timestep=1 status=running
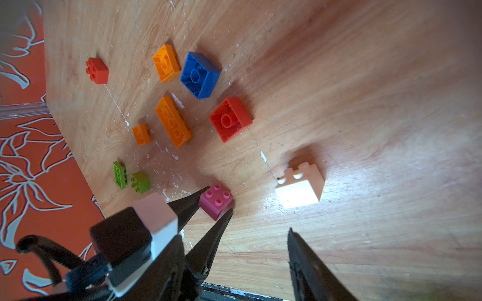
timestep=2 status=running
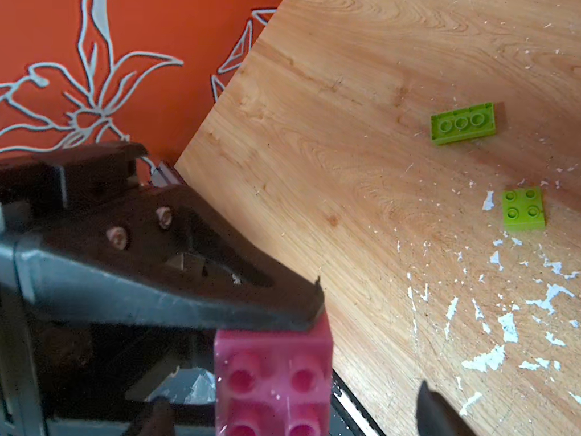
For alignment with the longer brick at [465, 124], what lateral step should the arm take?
Looks like 17.9 centimeters to the right.

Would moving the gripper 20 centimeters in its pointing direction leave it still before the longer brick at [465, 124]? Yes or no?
yes

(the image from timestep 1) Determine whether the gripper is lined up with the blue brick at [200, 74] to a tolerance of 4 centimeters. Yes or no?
no

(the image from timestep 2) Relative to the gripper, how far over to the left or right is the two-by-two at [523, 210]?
20.3 centimeters to the right.

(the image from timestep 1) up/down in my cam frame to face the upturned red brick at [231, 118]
The gripper should go up.

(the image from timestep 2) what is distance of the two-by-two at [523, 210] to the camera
That's 34.5 centimeters.

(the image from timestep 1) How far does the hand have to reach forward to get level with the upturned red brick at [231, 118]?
About 9.7 centimeters, forward only.

